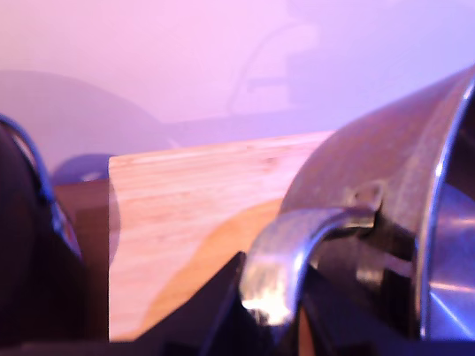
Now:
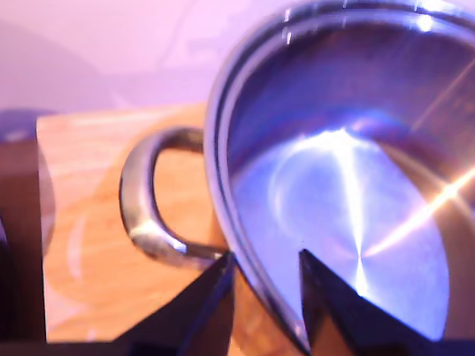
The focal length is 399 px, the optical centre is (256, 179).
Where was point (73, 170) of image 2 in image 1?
[135, 196]
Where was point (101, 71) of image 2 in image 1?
[159, 121]
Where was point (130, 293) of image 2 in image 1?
[176, 294]
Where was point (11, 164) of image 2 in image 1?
[86, 199]
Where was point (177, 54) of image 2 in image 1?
[222, 104]
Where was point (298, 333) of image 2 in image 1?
moved
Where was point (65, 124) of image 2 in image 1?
[130, 161]
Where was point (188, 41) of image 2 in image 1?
[231, 92]
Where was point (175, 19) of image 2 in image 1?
[220, 76]
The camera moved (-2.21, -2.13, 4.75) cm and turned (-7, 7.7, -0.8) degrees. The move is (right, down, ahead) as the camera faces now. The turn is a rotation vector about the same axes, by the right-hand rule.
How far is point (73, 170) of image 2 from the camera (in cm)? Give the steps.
Match in image 1: (135, 196)
Lens distortion: small
Without the rotation = (135, 196) rotated by (7, -7.7, 0.8) degrees = (73, 145)
Parallax in y = 145 - 170 = -25 px
Pixels from centre = 145 - 179 = -34 px
Depth = (focal length * move down - pixels from centre * move ahead) / parallax = (399 * (-2.13) - (-34) * 4.75) / (-25) = (-849.87 - (-161.5)) / (-25) = -688.37 / (-25) = 27.5 cm
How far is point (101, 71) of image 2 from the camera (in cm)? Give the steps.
Match in image 1: (159, 121)
Lens distortion: small
Without the rotation = (159, 121) rotated by (7, -7.7, 0.8) degrees = (98, 64)
Parallax in y = 64 - 71 = -7 px, too small to triangulate
Estimated depth: about 39.8 cm
